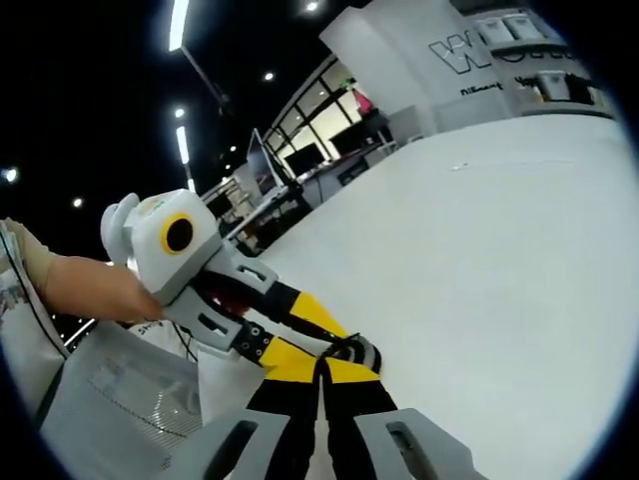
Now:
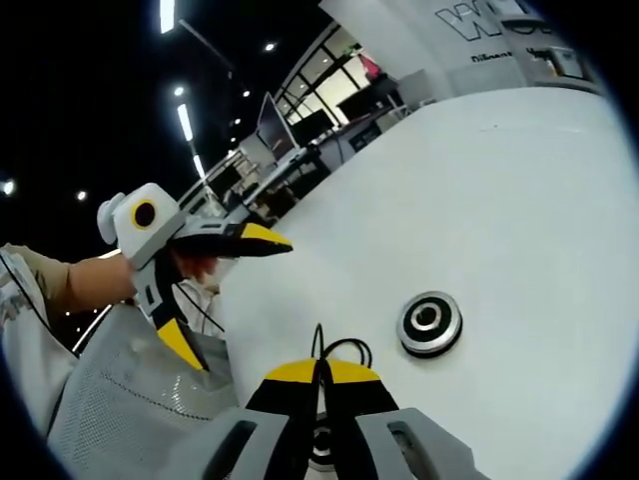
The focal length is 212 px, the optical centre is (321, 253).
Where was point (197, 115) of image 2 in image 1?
[194, 139]
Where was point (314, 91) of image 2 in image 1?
[308, 124]
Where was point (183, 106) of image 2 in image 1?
[182, 128]
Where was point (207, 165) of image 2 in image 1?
[200, 190]
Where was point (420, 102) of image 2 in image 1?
[409, 138]
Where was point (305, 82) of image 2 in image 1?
[300, 114]
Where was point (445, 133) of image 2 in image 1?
[421, 175]
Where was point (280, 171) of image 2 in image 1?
[262, 207]
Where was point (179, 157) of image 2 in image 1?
[174, 178]
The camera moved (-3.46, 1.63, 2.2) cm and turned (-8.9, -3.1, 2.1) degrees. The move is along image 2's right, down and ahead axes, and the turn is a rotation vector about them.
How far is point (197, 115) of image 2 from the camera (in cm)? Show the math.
Match in image 1: (194, 139)
Lens distortion: too large to triangulate
Depth ≈ 233.5 cm
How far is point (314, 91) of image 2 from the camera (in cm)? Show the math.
Match in image 1: (308, 124)
Lens distortion: too large to triangulate
Depth ≈ 300.2 cm
